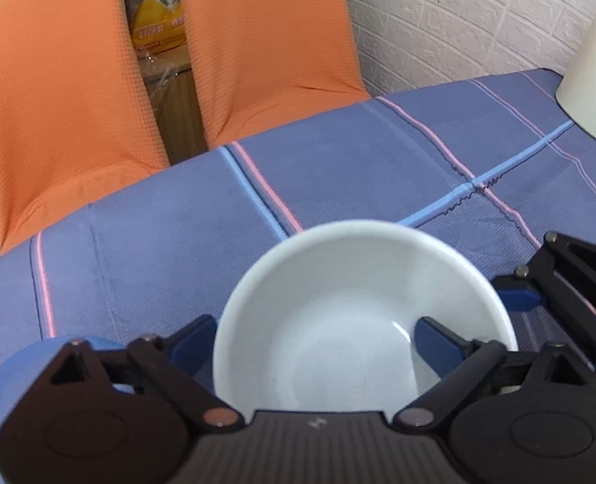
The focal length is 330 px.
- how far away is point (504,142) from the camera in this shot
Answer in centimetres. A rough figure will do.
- Along the camera's viewing axis, point (504,142) is 26 centimetres out.
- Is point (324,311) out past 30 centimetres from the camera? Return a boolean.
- False
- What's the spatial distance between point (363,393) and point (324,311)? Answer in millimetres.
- The real-world distance between point (363,393) and point (324,311) is approximately 44 millimetres.
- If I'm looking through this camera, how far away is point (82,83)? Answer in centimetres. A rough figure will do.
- Measured from the camera, point (82,83) is 42 centimetres away.
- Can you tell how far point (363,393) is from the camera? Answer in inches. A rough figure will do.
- The distance from the camera to point (363,393) is 6 inches.
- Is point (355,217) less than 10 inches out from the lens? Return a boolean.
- True
